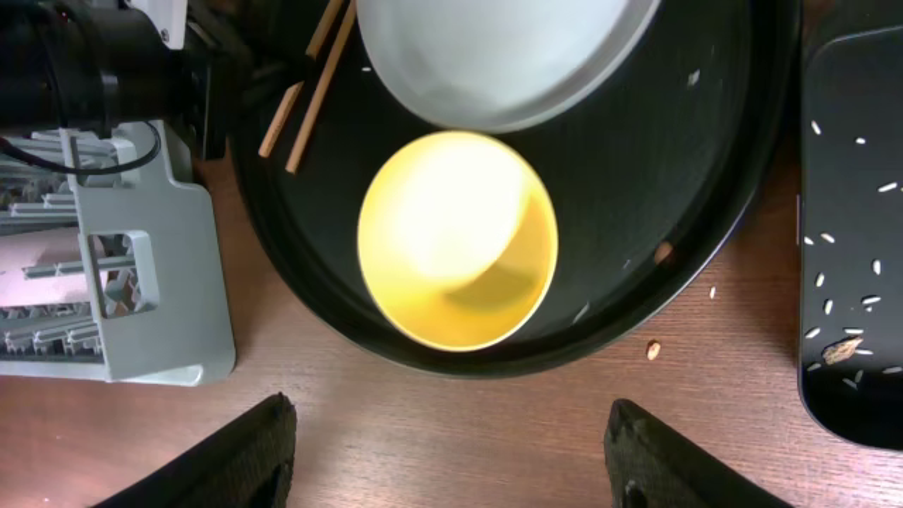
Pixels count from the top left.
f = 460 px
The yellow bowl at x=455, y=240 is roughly 118 mm across.
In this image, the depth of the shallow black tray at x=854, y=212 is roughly 210 mm.
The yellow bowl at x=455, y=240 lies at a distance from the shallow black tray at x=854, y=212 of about 199 mm.
